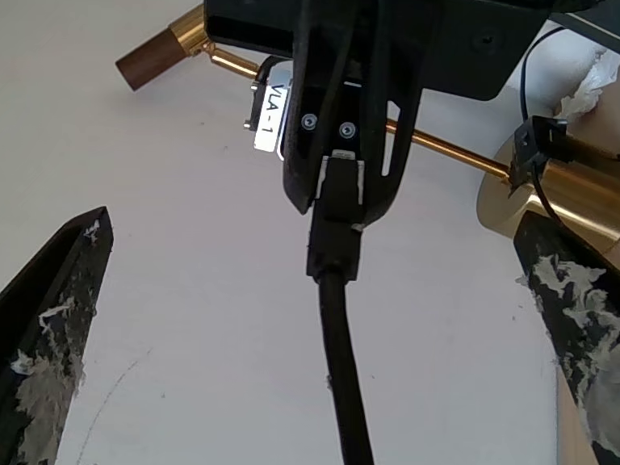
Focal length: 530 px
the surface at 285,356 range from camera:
48 centimetres
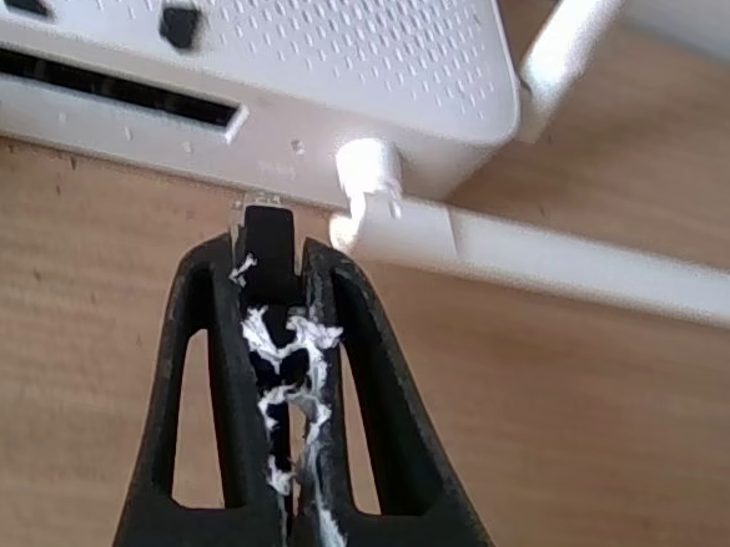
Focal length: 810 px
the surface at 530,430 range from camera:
20 centimetres
